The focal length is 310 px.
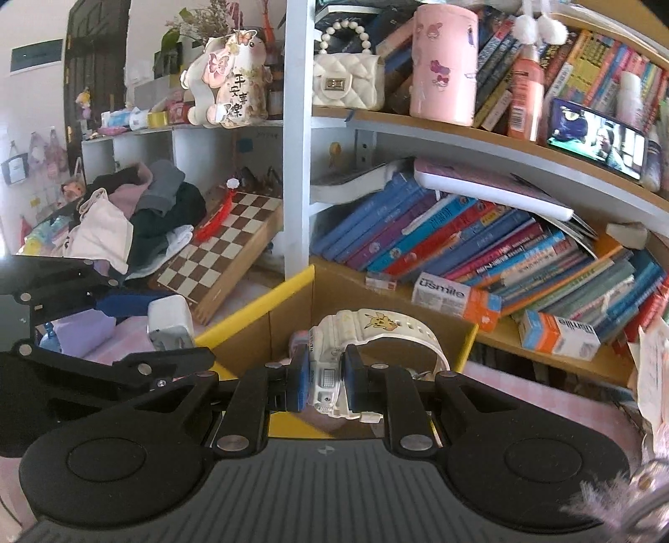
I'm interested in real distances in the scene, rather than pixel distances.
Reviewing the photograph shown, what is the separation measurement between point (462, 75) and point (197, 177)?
691 millimetres

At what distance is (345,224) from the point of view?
1.838 feet

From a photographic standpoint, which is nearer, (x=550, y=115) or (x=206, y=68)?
(x=550, y=115)

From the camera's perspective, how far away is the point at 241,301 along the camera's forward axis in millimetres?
549

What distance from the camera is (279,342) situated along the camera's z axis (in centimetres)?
42.3

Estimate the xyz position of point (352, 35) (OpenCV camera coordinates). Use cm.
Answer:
(4.5, -37.0, 37.0)

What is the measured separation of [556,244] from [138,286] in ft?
2.351

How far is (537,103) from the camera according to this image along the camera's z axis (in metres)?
0.277

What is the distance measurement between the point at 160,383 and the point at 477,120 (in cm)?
47.8

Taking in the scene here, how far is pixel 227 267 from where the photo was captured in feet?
1.620

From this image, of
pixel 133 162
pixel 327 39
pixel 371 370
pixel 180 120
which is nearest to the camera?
pixel 371 370

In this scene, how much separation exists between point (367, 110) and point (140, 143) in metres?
0.905

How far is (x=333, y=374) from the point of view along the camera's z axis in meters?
0.127

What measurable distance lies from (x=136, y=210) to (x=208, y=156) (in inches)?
12.24

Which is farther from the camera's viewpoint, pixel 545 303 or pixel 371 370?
pixel 545 303

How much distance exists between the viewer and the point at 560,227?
359 millimetres

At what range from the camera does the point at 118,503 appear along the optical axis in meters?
0.033

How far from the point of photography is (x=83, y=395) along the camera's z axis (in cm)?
9.4

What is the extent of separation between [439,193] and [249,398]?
1.477ft

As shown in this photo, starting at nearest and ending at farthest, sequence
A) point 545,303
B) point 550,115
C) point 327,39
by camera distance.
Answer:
1. point 550,115
2. point 327,39
3. point 545,303

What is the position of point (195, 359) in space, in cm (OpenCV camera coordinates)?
(-6.9, 4.4, 15.5)

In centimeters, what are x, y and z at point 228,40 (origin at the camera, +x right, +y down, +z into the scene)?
(-15.3, -38.5, 38.1)
